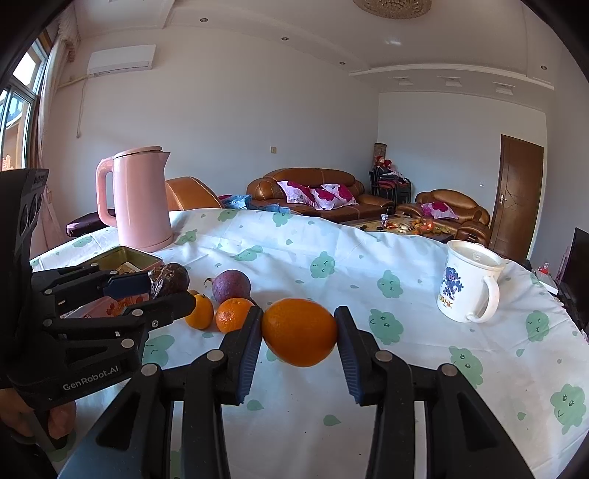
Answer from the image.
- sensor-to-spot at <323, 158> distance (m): 3.40
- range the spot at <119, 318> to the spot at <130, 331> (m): 0.01
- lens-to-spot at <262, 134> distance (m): 2.65
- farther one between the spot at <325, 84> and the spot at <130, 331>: spot at <325, 84>
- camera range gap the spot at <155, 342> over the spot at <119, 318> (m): 0.11
